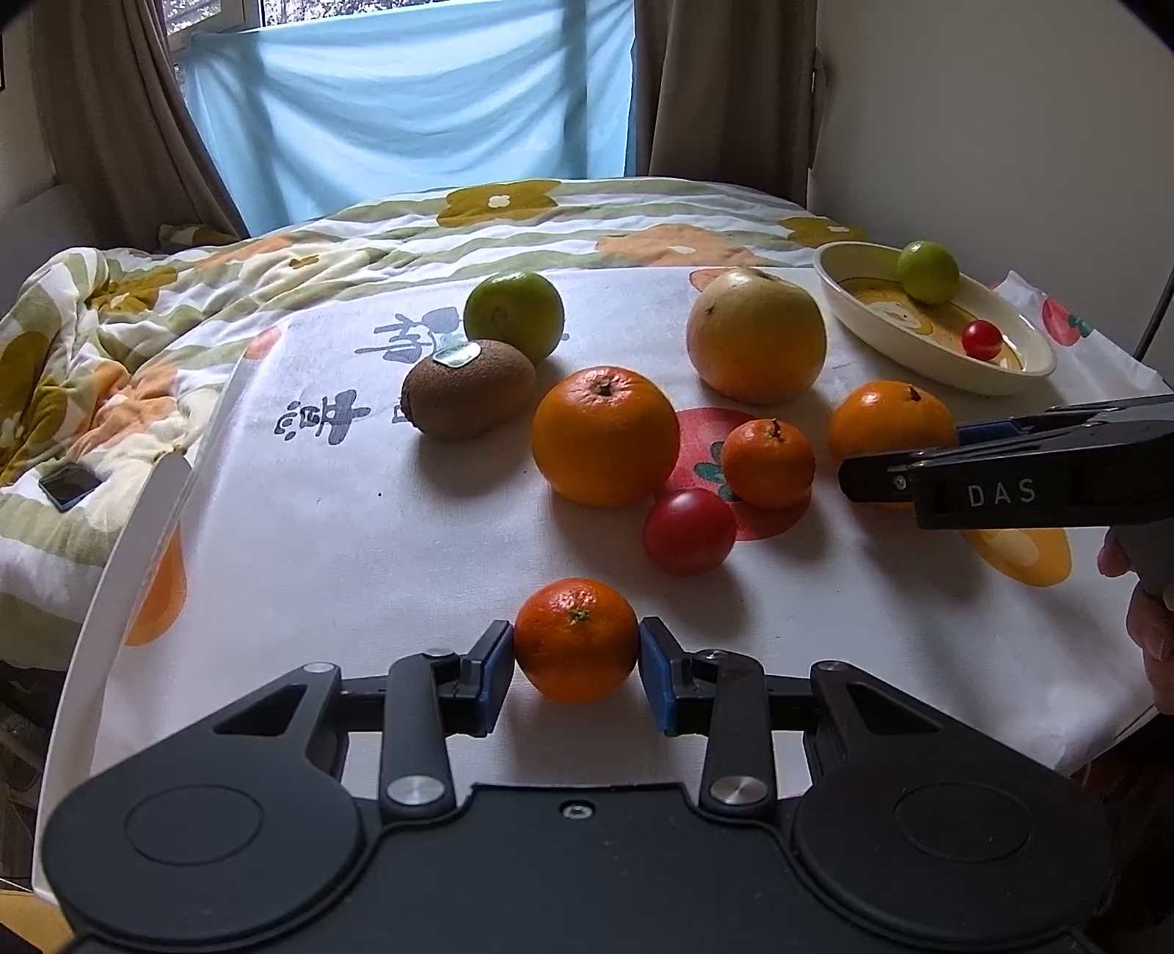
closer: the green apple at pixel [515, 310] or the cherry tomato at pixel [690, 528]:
the cherry tomato
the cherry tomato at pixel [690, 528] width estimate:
3.3 centimetres
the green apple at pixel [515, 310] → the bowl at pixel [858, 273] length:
29.4 centimetres
